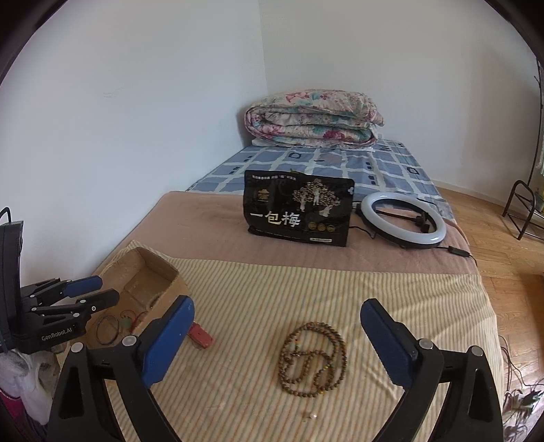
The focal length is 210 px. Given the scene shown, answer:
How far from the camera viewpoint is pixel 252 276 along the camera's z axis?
0.396 m

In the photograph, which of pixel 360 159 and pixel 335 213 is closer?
pixel 335 213

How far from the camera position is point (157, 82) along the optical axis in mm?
548

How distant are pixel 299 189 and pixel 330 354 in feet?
1.025

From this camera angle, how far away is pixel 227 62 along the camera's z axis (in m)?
0.886

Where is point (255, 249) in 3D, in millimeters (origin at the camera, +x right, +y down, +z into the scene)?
(-35, 63, 460)

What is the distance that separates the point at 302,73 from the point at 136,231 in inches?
56.62

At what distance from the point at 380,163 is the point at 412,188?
9.45 inches

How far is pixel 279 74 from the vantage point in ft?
4.273

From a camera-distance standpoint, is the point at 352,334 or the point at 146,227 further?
the point at 146,227

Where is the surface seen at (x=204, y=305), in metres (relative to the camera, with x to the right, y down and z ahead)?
(-0.124, 0.150, 0.347)

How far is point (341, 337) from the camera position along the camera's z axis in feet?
0.902

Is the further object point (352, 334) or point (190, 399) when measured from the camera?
point (352, 334)

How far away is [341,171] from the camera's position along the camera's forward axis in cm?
82.4

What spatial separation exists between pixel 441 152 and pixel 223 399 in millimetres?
1860

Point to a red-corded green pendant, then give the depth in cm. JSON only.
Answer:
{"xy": [127, 321], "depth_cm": 30.6}

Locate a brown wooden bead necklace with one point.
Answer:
[313,358]

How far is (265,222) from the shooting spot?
1.573 ft

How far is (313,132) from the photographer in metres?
1.056
